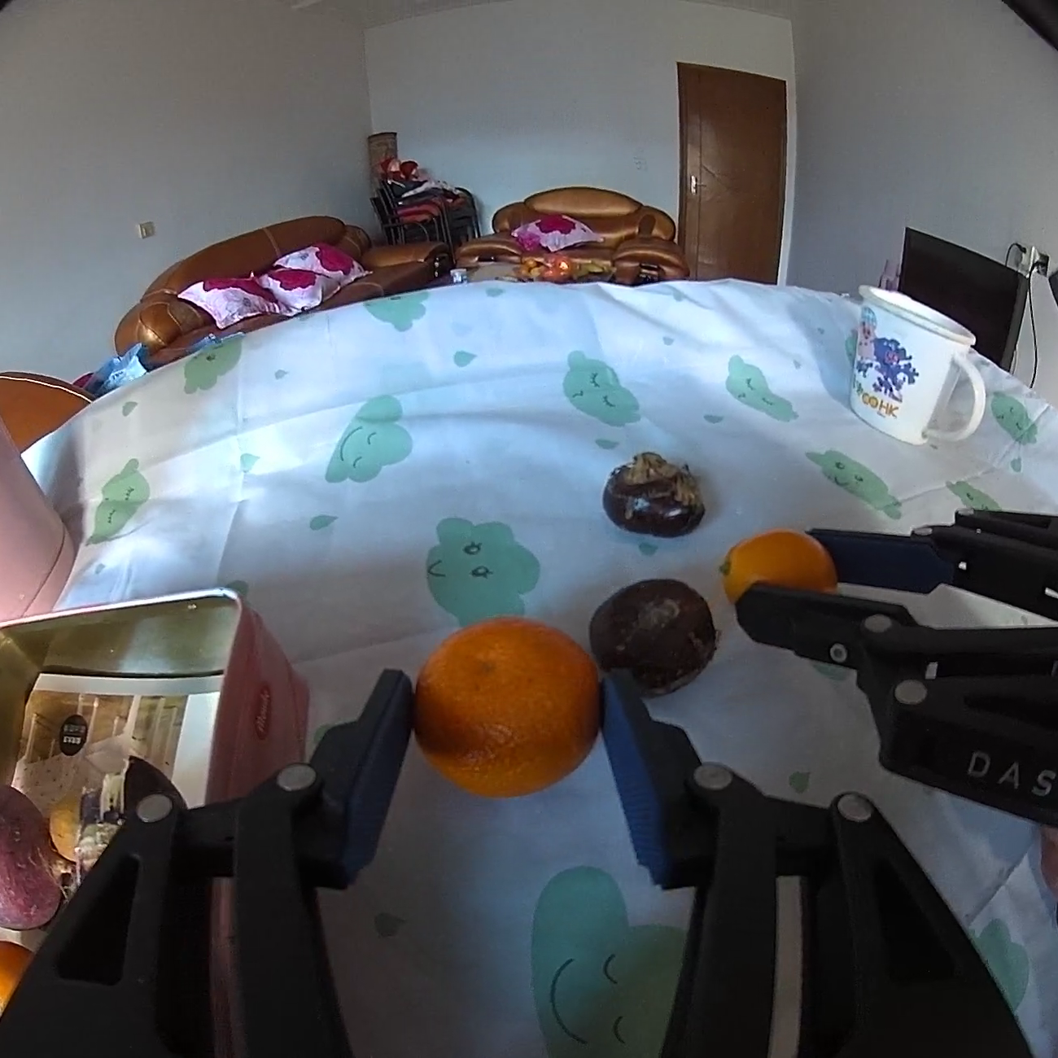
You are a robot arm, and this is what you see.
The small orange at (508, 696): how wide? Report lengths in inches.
Around 1.7 inches.

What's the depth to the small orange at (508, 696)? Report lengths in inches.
Around 4.2 inches.

